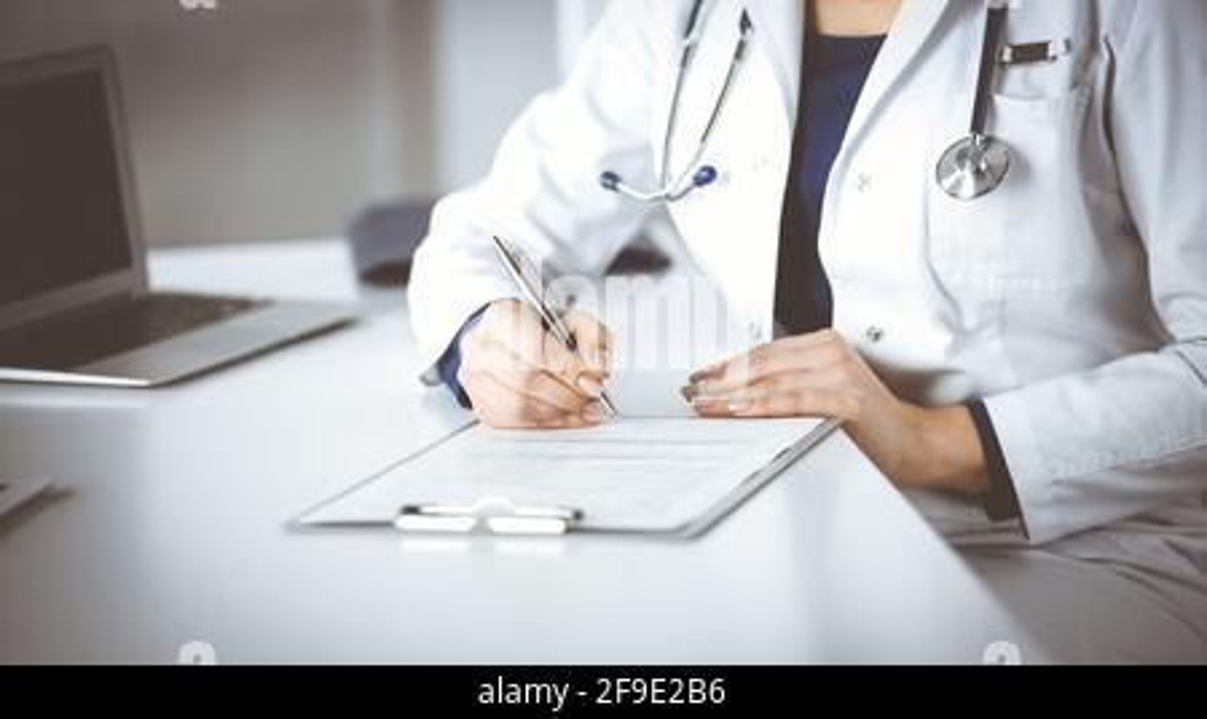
<question>Any idea how wide the stethoscope chest piece at pixel 974,167 is, in cm? No need to be exact. Format: JSON</question>
<answer>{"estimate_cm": 5}</answer>
<question>Of the clipboard metal clip at pixel 489,519 and the silver pen at pixel 537,301, which has the smaller depth? Format: JSON</question>
<answer>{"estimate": "clipboard metal clip"}</answer>
<question>Which is nearest the camera out of the stethoscope chest piece at pixel 974,167 and the clipboard at pixel 572,489? Format: JSON</question>
<answer>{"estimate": "clipboard"}</answer>
